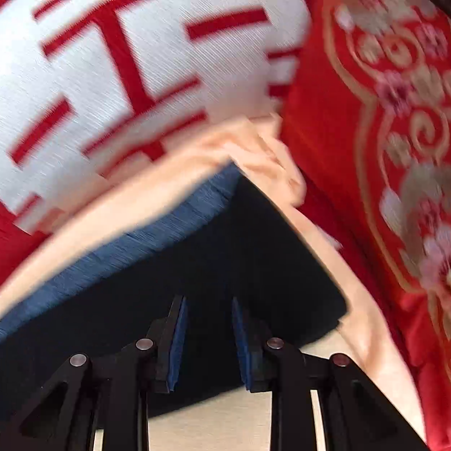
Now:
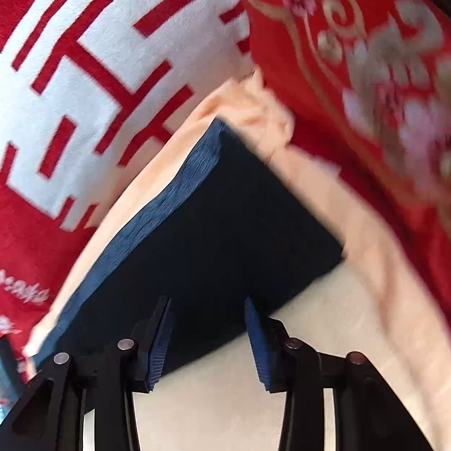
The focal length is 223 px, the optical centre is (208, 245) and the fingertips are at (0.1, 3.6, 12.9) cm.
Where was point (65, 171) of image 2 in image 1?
[41, 163]
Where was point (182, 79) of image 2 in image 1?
[202, 101]
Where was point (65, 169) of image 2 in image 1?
[42, 159]
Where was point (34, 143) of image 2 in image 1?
[18, 117]
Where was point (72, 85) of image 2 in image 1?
[89, 64]
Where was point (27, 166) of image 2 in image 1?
[0, 142]
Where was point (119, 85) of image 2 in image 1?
[139, 84]
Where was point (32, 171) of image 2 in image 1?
[3, 151]
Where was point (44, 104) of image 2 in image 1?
[49, 73]
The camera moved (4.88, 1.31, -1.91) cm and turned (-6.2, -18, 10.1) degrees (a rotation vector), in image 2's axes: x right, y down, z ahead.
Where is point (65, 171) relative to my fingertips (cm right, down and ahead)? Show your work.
Same point in image 1: (41, 163)
Lens distortion: too large to triangulate
Depth by eye ≈ 20.8 cm
Right of the camera ≈ -16.4 cm
Down from the camera ≈ -8.5 cm
Offset = (right, down, depth) - fingertips = (-16.4, -8.5, 20.8) - (0.1, 3.6, 12.9) = (-16.5, -12.1, 7.9) cm
Between the fingers? no
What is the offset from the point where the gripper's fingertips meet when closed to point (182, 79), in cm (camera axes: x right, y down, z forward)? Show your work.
Same point in image 1: (202, 101)
Lens distortion: large, but it mostly cancels out here
Corrected for the turn = (202, 101) rotated by (6.2, 18, -10.1) degrees = (245, 57)
Disparity in x = 245 - 182 = 63 px
Pixels from centre = 245 - 208 = 37 px
Depth = (focal length · move right - pixels from centre · move ahead) / disparity = (223 · 4.88 - 37 · (-1.91)) / 63 = (1088.24 - (-70.67)) / 63 = 1158.91 / 63 = 18.4 cm
Right of the camera ≈ -2.7 cm
Down from the camera ≈ -17.3 cm
Offset = (right, down, depth) - fingertips = (-2.7, -17.3, 18.4) - (0.1, 3.6, 12.9) = (-2.8, -20.9, 5.5) cm
Between the fingers? no
